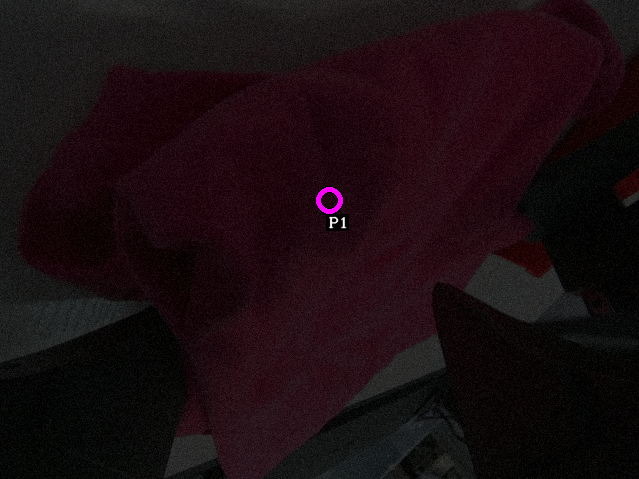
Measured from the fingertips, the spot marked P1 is 5.6 centimetres away.
